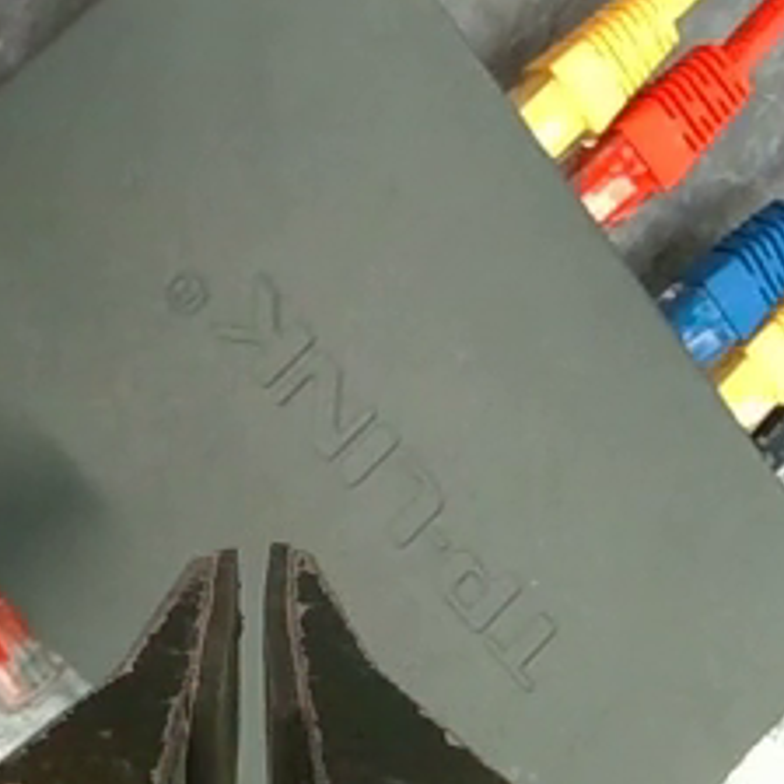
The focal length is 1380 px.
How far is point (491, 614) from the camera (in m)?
0.21
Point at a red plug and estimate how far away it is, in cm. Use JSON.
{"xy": [684, 110], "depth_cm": 21.2}
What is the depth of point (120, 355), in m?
0.18
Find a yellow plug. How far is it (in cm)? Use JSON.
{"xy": [771, 365], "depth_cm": 22.7}
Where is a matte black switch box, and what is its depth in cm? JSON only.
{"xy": [250, 278], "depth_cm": 19.1}
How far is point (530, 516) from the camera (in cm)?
20.9
